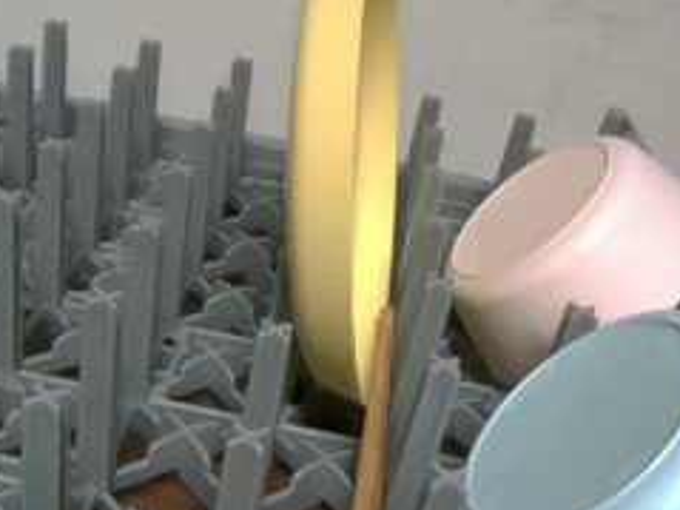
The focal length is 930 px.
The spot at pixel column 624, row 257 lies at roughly 14.3 inches from the camera.
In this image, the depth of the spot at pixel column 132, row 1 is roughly 23.1 inches.
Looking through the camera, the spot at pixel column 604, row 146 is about 15.3 inches away.
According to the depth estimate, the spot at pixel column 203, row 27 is 23.2 inches from the camera.
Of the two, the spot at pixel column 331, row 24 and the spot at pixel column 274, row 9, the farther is the spot at pixel column 274, row 9.
